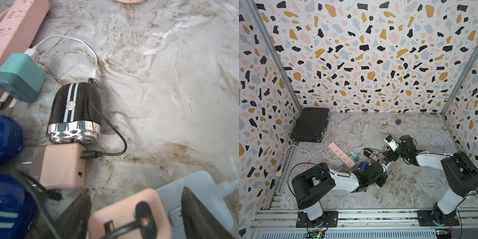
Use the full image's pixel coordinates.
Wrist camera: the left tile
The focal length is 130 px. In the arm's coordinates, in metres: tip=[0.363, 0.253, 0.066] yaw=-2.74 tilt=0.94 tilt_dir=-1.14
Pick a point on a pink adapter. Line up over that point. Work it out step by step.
Pink adapter: at (129, 215)
Spot straight below the gripper: (136, 195)
Error right in the image ≈ -0.004 m
Error up in the image ≈ -0.009 m
Image right, in the arm's axes = (cos(yaw), sin(yaw)) = (cos(-2.74), sin(-2.74)) = (-0.920, -0.391)
Image up, in the arm's axes = (-sin(yaw), cos(yaw)) = (0.391, -0.920)
Move = error right · image right + error up · image up = -0.004 · (-0.920, -0.391) + (-0.009) · (0.391, -0.920) = (0.000, 0.010) m
Target = tip + move = (0.363, 0.253) + (0.000, 0.010) = (0.363, 0.263) m
Length of the move = √(0.000² + 0.010²) = 0.010 m
Lined up before the move (within 0.02 m)? 0.010 < 0.02, so yes
